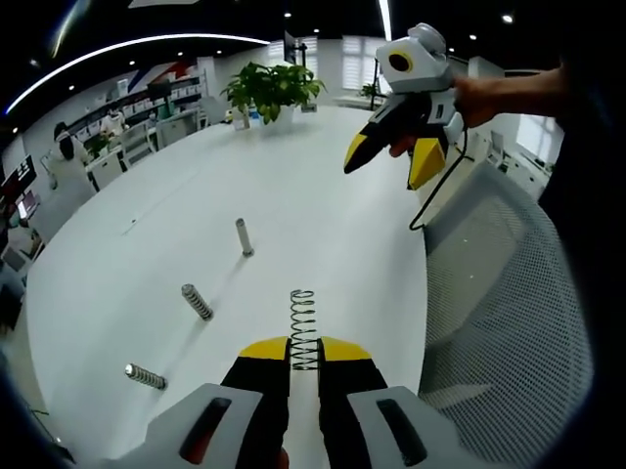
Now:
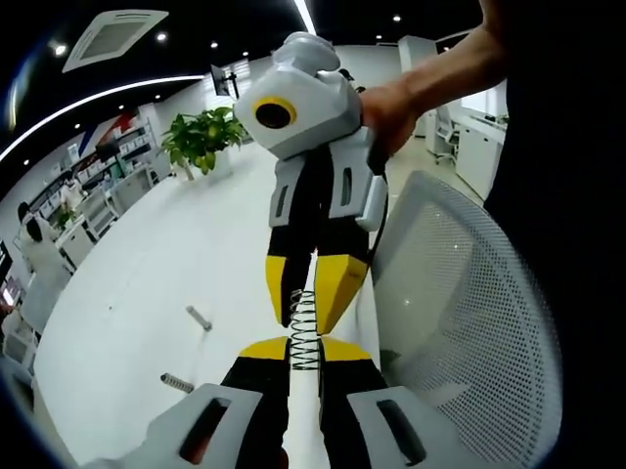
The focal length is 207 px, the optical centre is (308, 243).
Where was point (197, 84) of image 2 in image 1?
[261, 49]
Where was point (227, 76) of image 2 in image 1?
[297, 46]
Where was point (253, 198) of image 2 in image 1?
[313, 155]
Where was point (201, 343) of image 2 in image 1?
[235, 270]
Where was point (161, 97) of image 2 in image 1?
[223, 53]
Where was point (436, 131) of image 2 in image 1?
[487, 157]
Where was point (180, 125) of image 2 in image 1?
[251, 71]
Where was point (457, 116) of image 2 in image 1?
[509, 149]
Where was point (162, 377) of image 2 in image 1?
[184, 288]
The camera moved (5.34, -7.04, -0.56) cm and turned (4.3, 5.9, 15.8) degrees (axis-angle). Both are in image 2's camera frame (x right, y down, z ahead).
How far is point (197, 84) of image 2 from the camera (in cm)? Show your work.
Same point in image 1: (261, 49)
Lens distortion: too large to triangulate
Depth by eye ≈ 406.1 cm
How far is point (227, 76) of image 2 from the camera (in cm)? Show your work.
Same point in image 1: (297, 46)
Lens distortion: too large to triangulate
Depth by eye ≈ 149.9 cm
